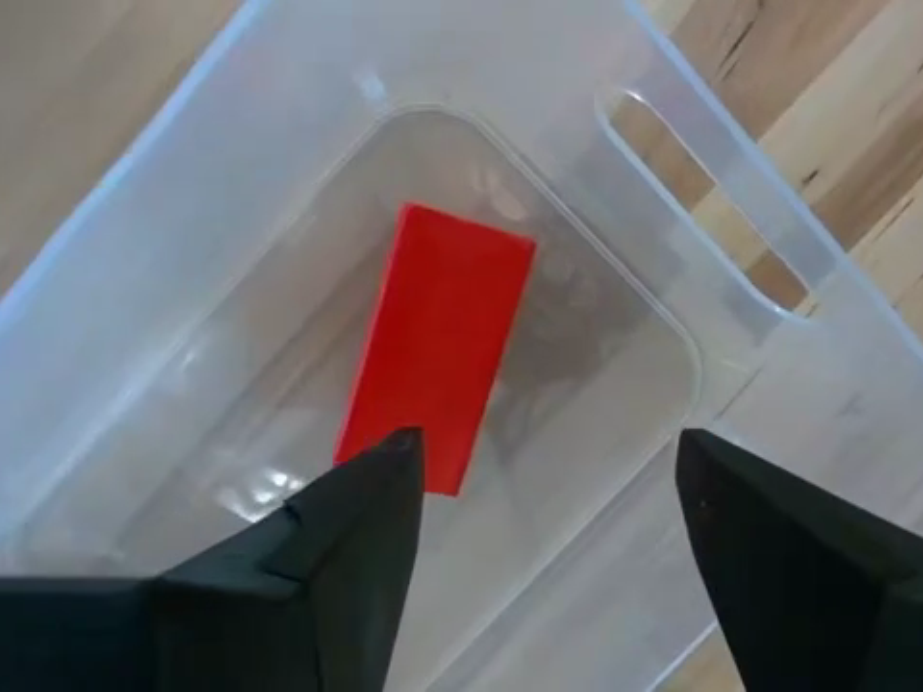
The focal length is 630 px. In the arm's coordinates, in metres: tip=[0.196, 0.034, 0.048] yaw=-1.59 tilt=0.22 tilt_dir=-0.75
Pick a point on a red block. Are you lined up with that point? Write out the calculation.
Red block: at (439, 346)
Going straight down, the gripper lands at: (510, 379)
Gap right in the picture ≈ -0.020 m
Gap up in the picture ≈ 0.015 m
Picture right, in the arm's axes = (cos(yaw), sin(yaw)) = (cos(-1.59), sin(-1.59)) = (-0.019, -1.000)
Picture up, in the arm's axes = (-sin(yaw), cos(yaw)) = (1.000, -0.019)
Move = gap right × picture right + gap up × picture up = -0.020 × (-0.019, -1.000) + 0.015 × (1.000, -0.019) = (0.015, 0.020) m
New position = tip + move = (0.196, 0.034) + (0.015, 0.020) = (0.211, 0.054) m
Length of the move = √(0.015² + 0.020²) = 0.025 m
Lined up (within 0.02 m)? 0.025 ≥ 0.02, so no
